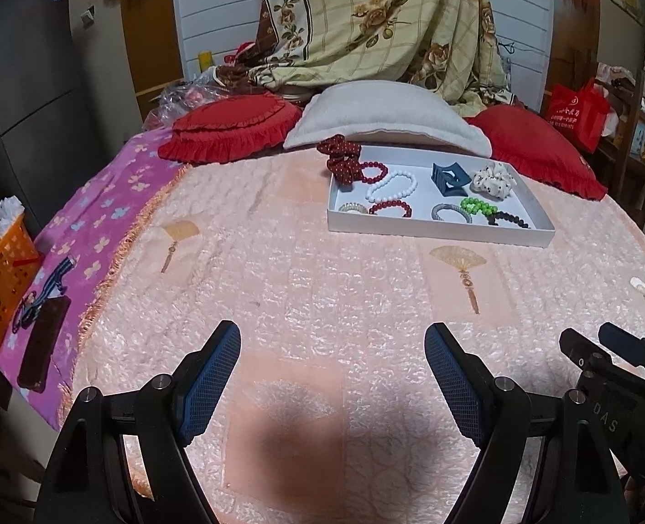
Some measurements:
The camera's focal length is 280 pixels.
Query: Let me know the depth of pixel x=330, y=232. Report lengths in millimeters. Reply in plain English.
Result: Seen from the camera, pixel x=330, y=232 lies at a depth of 367 millimetres.
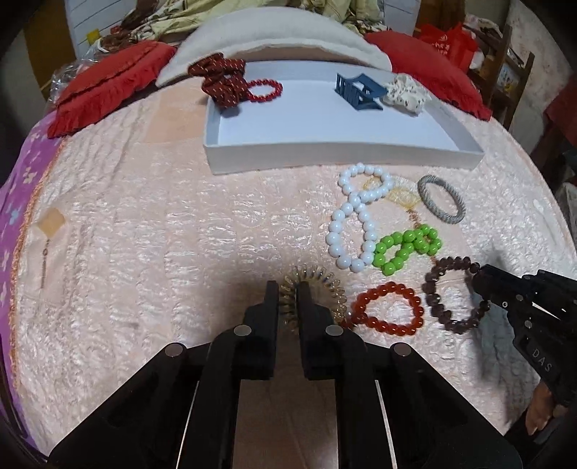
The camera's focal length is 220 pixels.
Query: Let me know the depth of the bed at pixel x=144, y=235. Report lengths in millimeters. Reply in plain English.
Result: Seen from the camera, the bed at pixel x=144, y=235 lies at a depth of 152 millimetres.
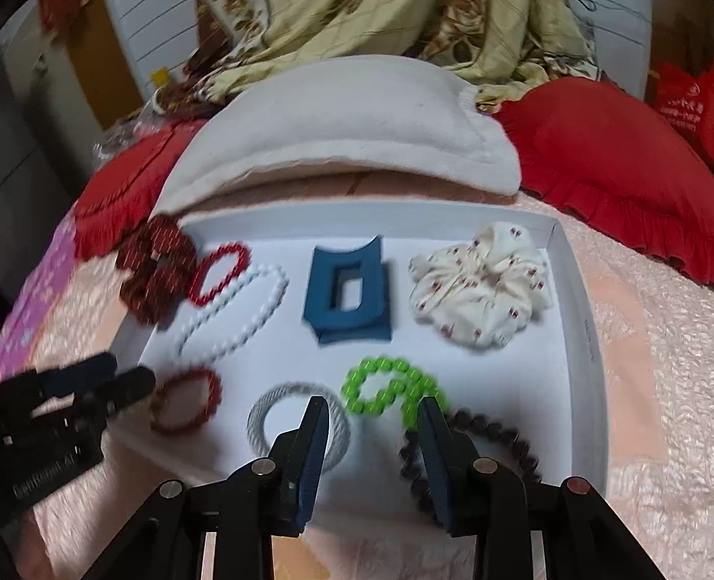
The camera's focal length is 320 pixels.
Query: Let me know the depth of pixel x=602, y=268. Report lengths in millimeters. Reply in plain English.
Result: Seen from the camera, pixel x=602, y=268 lies at a depth of 194 millimetres.
